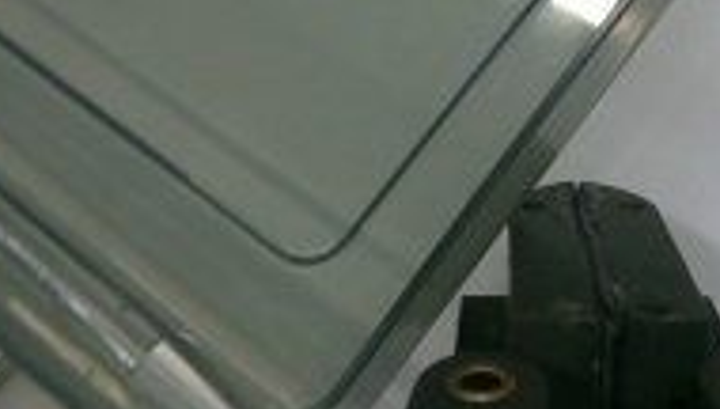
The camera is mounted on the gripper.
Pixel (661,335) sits 0.071 meters from the camera.
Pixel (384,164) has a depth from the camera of 0.126 meters.
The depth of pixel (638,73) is 0.123 meters.
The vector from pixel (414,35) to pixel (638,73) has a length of 0.036 meters.
